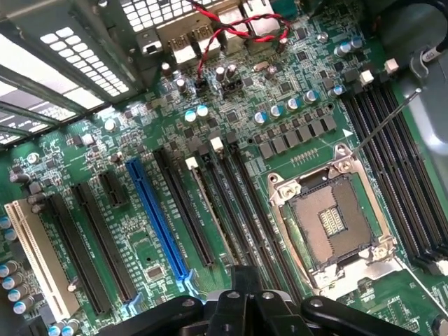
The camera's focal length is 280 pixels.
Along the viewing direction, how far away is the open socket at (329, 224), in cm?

~20.7 cm

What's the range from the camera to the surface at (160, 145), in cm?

~20.0 cm

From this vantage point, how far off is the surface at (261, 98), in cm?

~20.4 cm

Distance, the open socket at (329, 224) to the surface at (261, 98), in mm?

~107 mm

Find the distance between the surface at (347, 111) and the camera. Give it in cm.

~20.7 cm

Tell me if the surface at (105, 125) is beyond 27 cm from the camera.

no

